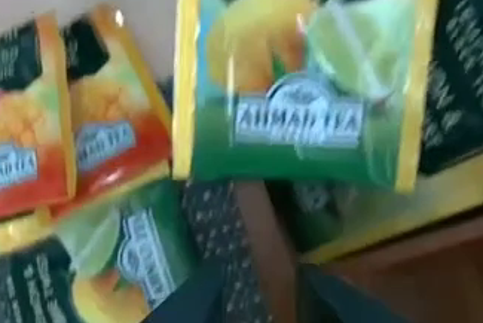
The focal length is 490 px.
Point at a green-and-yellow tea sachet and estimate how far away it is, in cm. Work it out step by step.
Pixel: (308, 14)
Edges: (177, 55), (426, 66)
Size in the image = √((426 − 177)² + (66 − 55)²) = 249 px
Physical size ≈ 6.3 cm
Distance from the camera = focal length × physical size / size in the image = 490 × 6.3 / 249 = 12.4 cm
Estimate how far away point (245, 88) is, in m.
0.123
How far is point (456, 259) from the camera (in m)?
0.157
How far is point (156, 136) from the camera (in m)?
0.186
